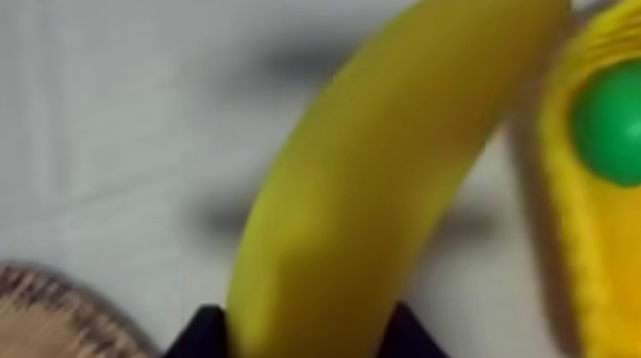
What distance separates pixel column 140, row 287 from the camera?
Pixel column 140, row 287 appears at a camera distance of 377 mm.

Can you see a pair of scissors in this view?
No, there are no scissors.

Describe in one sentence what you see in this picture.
A blurry banana is close to the camera between dark gripper tips, above a pale surface with a yellow basket holding a round green object on the right and part of a rounded brown object at the lower left.

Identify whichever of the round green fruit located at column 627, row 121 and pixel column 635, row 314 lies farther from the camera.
Checking the round green fruit located at column 627, row 121 against pixel column 635, row 314, the farther from the camera turns out to be pixel column 635, row 314.

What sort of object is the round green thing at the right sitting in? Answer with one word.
Basket

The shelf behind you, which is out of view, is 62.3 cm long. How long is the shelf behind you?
62.3 cm

